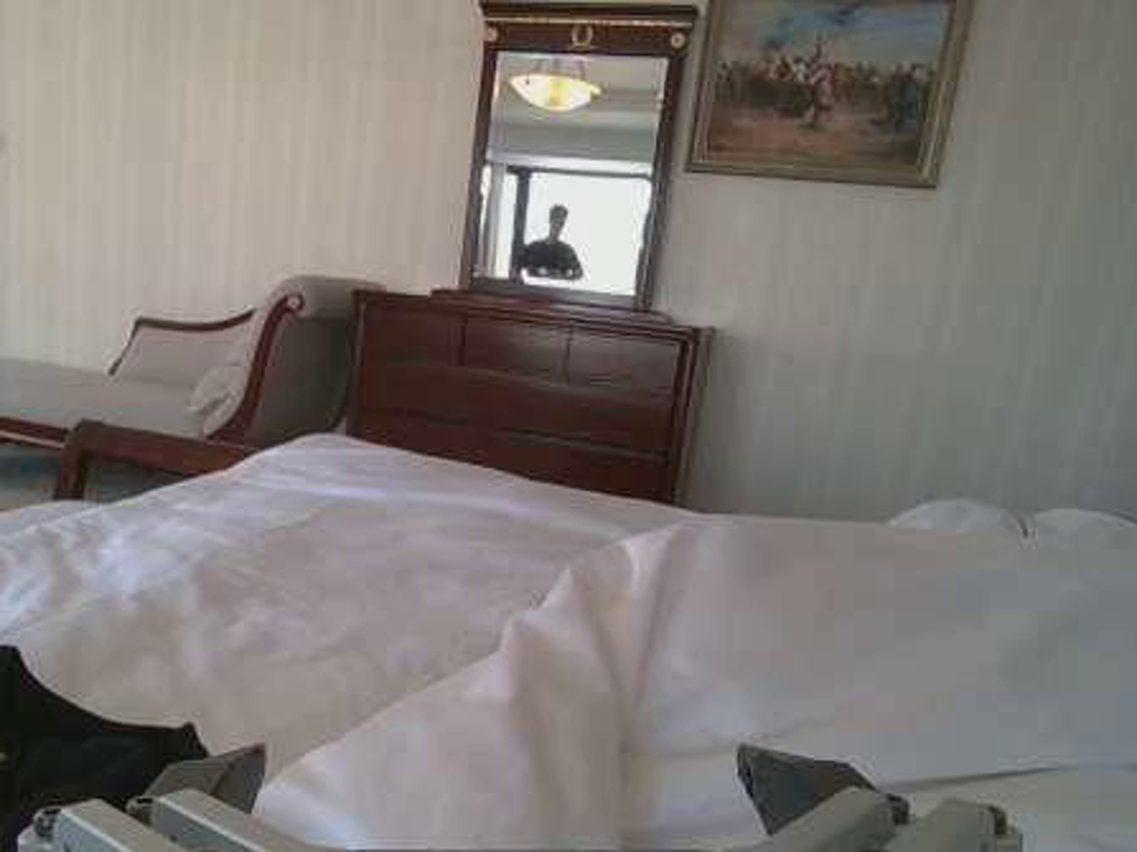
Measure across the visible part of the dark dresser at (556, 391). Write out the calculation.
True size ≈ 114.4 cm
Edge pixels: (357, 360), (693, 413)
Apparent size = √((693 − 357)² + (413 − 360)²) = 340 px
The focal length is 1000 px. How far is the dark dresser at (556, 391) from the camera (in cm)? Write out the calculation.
Distance = focal length × true size ÷ apparent size = 1000 × 114.4 ÷ 340 = 336.5 cm
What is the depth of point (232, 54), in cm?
383.7
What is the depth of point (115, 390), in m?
3.790
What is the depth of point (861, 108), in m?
3.176
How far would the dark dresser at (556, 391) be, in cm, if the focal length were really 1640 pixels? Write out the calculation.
Distance = focal length × true size ÷ apparent size = 1640 × 114.4 ÷ 340 = 551.8 cm
